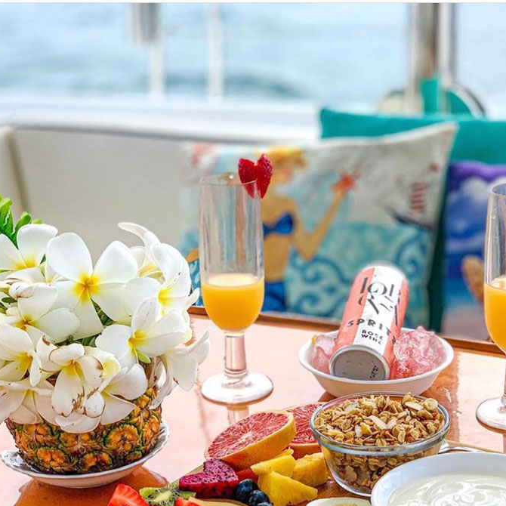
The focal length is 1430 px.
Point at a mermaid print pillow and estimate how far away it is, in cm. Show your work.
Pixel: (337, 215)
Opposite edges: (186, 229), (439, 204)
Size in pixels = sqrt((439 - 186)^2 + (229 - 204)^2) = 254 px
Real size: about 35.3 cm
Distance = focal length * real size / size in pixels = 1430 * 35.3 / 254 = 198.7 cm
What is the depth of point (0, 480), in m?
1.190
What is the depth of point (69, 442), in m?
1.123
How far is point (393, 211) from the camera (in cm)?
196.1
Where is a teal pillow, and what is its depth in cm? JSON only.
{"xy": [485, 137], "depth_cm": 199.7}
